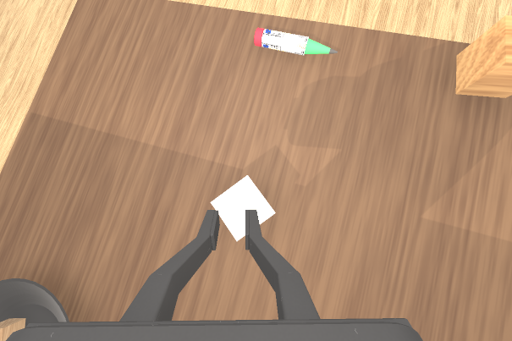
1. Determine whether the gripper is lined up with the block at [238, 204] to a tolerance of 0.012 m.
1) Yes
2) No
2) No
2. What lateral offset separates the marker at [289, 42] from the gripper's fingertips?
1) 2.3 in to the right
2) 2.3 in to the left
1) 2.3 in to the right
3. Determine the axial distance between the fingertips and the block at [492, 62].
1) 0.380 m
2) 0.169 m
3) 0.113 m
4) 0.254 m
3) 0.113 m
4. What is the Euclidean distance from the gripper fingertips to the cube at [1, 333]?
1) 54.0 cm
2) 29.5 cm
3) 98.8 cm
2) 29.5 cm
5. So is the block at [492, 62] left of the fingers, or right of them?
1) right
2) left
1) right
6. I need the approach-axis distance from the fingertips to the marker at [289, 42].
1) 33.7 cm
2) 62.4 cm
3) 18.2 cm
3) 18.2 cm
